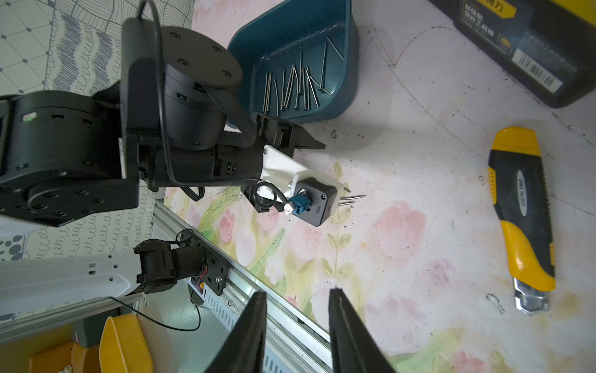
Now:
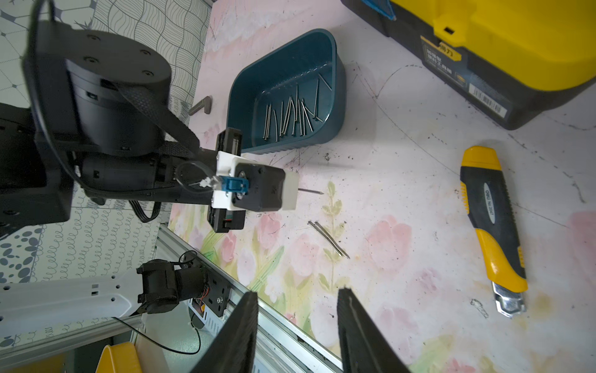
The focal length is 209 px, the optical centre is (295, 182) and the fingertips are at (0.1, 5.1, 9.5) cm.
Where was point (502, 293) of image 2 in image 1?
[524, 290]
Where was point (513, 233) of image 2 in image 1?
[546, 228]
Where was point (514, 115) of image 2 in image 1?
[569, 89]
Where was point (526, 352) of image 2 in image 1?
[542, 350]
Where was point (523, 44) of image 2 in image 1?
out of view
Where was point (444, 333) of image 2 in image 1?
[453, 326]
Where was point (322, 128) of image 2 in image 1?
[330, 102]
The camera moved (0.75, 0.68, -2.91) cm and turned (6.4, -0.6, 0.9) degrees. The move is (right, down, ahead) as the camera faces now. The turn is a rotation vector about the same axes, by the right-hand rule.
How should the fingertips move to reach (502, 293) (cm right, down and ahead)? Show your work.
In image 1: (524, 290)
Lens distortion: small
With the camera's turn undone = (524, 290) rotated by (-6.4, 0.6, -0.9) degrees = (547, 319)
Shift in x = 547 − 502 = 45 px
Pixels from centre = 547 − 295 = 252 px
Depth = (focal length × move right − pixels from centre × move ahead) / shift = (209 × 0.75 − 252 × (-2.91)) / 45 = (156.75 − (-733.32)) / 45 = 890.07 / 45 = 19.8 cm
Right of the camera ≈ 19.7 cm
Down from the camera ≈ 9.9 cm
Offset = (right, down, depth) − fingertips = (19.7, 9.9, 19.8) − (0.1, 5.1, 9.5) = (19.6, 4.8, 10.3) cm
Between the fingers? no
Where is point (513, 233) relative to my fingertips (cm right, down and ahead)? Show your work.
In image 1: (546, 228)
Lens distortion: small
With the camera's turn undone = (546, 228) rotated by (-6.4, 0.6, -0.9) degrees = (560, 250)
Shift in x = 560 − 513 = 47 px
Pixels from centre = 560 − 295 = 265 px
Depth = (focal length × move right − pixels from centre × move ahead) / shift = (209 × 0.75 − 265 × (-2.91)) / 47 = (156.75 − (-771.15)) / 47 = 927.9 / 47 = 19.7 cm
Right of the camera ≈ 20.6 cm
Down from the camera ≈ 4.5 cm
Offset = (right, down, depth) − fingertips = (20.6, 4.5, 19.7) − (0.1, 5.1, 9.5) = (20.5, -0.6, 10.2) cm
Between the fingers? no
